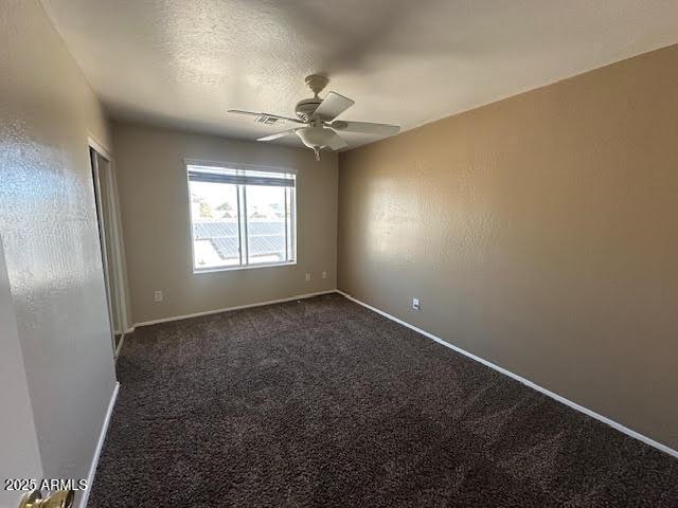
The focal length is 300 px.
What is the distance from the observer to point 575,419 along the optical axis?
81.3 inches

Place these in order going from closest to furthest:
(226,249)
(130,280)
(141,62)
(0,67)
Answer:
1. (0,67)
2. (141,62)
3. (130,280)
4. (226,249)

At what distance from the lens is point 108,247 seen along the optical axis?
3.00 metres

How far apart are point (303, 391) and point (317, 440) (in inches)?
21.3

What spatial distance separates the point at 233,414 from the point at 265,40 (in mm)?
2382

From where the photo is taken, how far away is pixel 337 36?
1.62 meters

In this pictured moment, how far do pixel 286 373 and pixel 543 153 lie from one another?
273 cm

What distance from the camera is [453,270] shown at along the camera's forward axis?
3029 millimetres

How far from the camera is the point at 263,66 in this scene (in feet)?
6.36

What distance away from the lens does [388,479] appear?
5.22ft

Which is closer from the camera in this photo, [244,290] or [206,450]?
[206,450]

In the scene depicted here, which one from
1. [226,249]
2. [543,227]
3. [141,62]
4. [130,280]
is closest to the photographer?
[141,62]

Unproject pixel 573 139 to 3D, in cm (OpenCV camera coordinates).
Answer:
(165, -81, 208)

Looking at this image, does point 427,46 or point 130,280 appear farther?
point 130,280

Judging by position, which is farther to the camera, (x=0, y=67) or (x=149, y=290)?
(x=149, y=290)

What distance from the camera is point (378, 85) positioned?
88.4 inches

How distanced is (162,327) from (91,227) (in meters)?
1.89

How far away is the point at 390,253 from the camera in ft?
12.6

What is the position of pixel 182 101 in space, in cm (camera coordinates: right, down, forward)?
(-134, -131, 254)

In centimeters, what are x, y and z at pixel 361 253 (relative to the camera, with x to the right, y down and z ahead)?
(34, -1, 439)

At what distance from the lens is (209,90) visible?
233 cm

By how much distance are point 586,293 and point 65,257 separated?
3157 mm

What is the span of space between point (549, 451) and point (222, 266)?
380 cm
